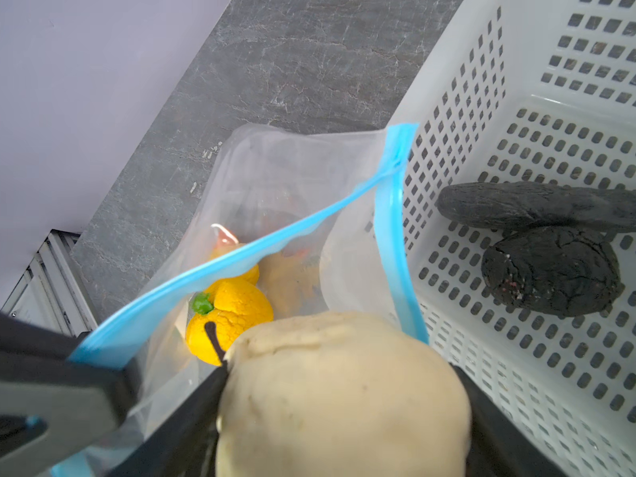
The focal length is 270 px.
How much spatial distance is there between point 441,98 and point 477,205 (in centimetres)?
7.8

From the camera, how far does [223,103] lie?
0.396 meters

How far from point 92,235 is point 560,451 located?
610 mm

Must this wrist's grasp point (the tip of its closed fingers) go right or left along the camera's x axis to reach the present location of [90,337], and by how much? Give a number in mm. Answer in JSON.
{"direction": "left", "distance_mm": 65}

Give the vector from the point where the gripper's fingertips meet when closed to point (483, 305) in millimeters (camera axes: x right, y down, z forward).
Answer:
(131, 4, 118)

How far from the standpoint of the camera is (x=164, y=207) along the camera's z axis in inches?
15.96

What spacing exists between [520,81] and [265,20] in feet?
1.169

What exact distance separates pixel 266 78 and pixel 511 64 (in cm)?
29.2

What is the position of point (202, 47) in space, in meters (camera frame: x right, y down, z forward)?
(-0.188, -0.295, 0.444)

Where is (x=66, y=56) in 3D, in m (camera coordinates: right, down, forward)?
(-0.358, -0.244, 0.401)

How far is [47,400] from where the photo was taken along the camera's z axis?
0.070 meters

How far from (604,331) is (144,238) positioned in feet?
1.694

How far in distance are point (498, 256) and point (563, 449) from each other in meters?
0.109

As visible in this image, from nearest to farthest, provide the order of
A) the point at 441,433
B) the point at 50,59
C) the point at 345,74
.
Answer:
the point at 441,433 < the point at 345,74 < the point at 50,59

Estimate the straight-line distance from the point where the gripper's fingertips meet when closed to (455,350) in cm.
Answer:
13.7

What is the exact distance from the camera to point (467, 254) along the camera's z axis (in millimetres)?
225

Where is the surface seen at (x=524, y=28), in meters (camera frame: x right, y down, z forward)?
(0.150, -0.143, 0.178)

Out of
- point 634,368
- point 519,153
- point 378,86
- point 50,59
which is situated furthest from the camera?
point 50,59

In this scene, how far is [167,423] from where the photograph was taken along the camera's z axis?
0.069 meters

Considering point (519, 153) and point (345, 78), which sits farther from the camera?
point (345, 78)

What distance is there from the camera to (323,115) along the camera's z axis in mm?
317

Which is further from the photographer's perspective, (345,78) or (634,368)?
(345,78)

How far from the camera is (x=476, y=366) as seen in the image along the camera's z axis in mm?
186

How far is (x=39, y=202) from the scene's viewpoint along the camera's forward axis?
0.484 metres

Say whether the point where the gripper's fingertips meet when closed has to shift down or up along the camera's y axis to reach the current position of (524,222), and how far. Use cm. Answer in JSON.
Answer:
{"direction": "up", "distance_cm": 5.8}

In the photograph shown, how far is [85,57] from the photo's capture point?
0.412 metres

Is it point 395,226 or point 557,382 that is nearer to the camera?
point 395,226
